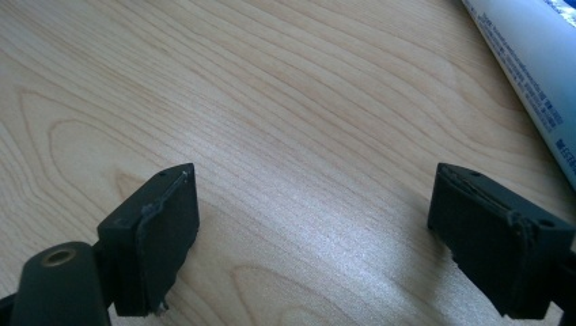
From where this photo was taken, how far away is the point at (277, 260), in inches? 3.9 in.
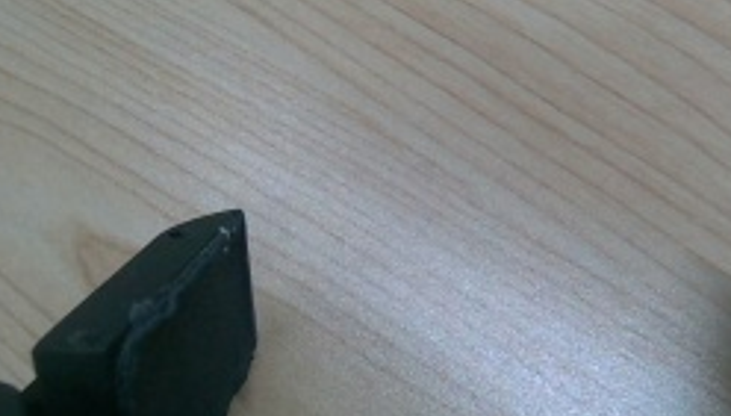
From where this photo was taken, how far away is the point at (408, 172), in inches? 4.6 in.
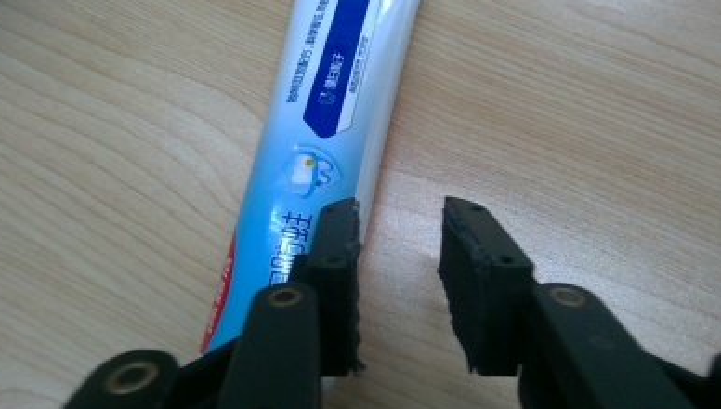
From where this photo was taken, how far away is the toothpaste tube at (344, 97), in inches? 4.9 in.
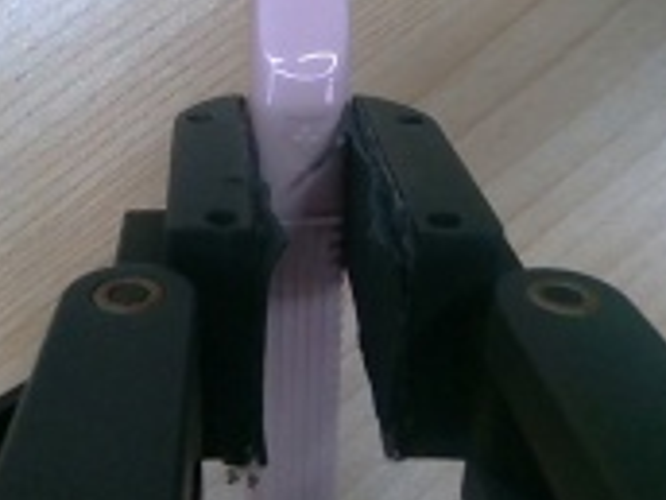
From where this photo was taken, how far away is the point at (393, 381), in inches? 3.5 in.
